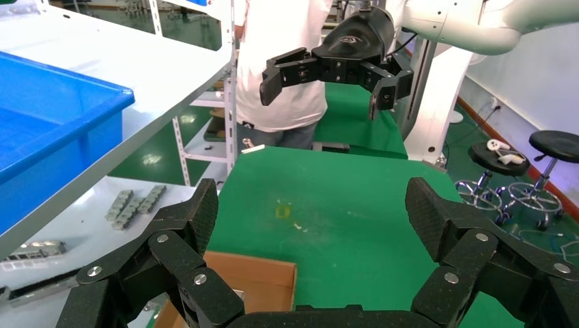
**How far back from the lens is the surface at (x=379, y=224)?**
0.669 meters

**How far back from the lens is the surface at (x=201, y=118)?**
2.745 meters

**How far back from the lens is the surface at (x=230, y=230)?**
0.632 meters

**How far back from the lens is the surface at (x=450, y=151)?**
2.629 meters

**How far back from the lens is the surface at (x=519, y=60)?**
2.593 meters

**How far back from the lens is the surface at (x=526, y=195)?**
2.024 meters

